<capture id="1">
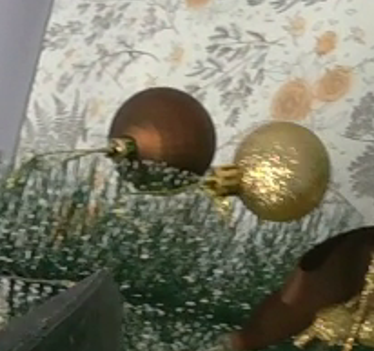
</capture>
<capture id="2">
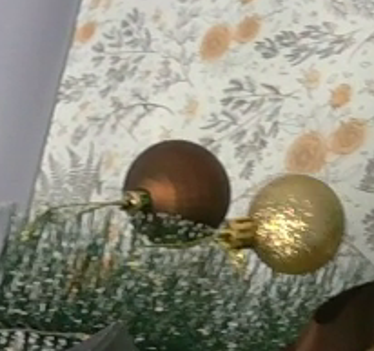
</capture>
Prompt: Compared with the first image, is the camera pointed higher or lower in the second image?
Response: higher

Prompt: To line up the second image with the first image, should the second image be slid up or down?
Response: up

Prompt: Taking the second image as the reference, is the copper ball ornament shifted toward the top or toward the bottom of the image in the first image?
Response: toward the top

